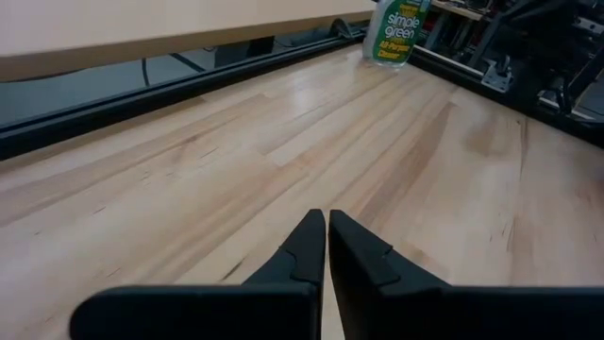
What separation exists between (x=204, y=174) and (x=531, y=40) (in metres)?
0.645

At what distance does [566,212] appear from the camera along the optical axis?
0.380 m

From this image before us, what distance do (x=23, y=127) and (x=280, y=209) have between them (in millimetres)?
238

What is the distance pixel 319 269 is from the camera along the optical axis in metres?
0.065

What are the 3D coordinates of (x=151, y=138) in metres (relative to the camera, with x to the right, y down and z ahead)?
(-0.158, -0.036, 0.313)

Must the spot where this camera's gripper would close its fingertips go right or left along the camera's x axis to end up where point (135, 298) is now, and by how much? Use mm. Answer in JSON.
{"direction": "left", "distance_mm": 29}

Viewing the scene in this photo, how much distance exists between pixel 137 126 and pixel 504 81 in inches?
28.96

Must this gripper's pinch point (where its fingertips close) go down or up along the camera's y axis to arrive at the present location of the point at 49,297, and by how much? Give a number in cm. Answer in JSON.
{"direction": "down", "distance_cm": 5.7}

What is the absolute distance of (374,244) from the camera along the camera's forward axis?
0.078m

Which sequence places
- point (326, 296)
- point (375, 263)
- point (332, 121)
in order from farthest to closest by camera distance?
1. point (332, 121)
2. point (326, 296)
3. point (375, 263)

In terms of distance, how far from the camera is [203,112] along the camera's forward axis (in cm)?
36.9

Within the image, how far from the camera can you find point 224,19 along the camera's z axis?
21.02 inches

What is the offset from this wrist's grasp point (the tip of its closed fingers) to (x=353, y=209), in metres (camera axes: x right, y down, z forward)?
(0.038, 0.016, 0.193)

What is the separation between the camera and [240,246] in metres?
0.243

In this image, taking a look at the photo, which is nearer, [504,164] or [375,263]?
[375,263]

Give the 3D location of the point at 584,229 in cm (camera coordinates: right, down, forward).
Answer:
(33.6, 6.7, 36.3)

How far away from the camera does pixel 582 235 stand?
35.2 centimetres

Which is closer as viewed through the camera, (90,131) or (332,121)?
(90,131)

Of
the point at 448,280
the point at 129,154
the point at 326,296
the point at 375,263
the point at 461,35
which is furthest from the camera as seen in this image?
the point at 461,35

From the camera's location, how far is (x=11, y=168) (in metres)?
0.249

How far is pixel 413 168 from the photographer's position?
380mm

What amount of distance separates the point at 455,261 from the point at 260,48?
498 millimetres

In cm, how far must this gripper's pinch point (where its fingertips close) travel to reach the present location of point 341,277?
2.4

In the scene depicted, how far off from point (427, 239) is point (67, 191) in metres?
0.317

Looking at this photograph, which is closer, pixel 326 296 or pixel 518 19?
pixel 326 296

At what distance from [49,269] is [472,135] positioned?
53.9 centimetres

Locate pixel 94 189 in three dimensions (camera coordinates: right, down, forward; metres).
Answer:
(-0.174, 0.013, 0.252)
